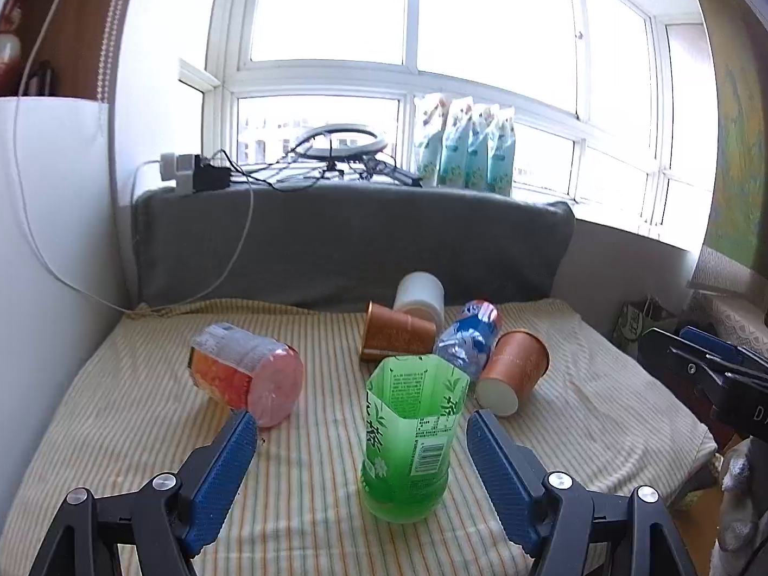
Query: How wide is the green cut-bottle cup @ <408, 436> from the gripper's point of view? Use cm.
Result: 5.4
